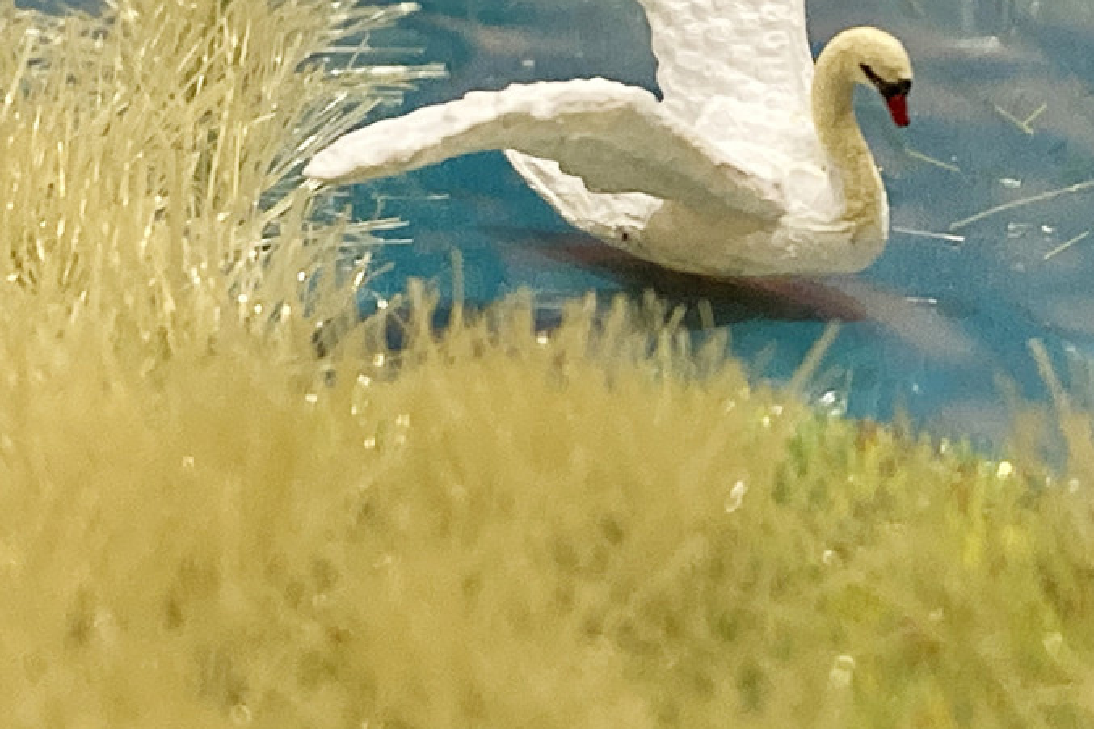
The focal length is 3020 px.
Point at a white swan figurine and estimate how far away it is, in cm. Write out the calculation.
Position in the image: (713, 105)
Opposite edges: (306, 168), (907, 62)
Size in pixels = sqrt((907 - 306)^2 + (168 - 62)^2) = 610 px
Real size: about 1.7 cm
Depth = focal length * real size / size in pixels = 3020 * 1.7 / 610 = 8.4 cm
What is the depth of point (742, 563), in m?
0.07
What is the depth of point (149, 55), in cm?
8.9
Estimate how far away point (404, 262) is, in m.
0.08
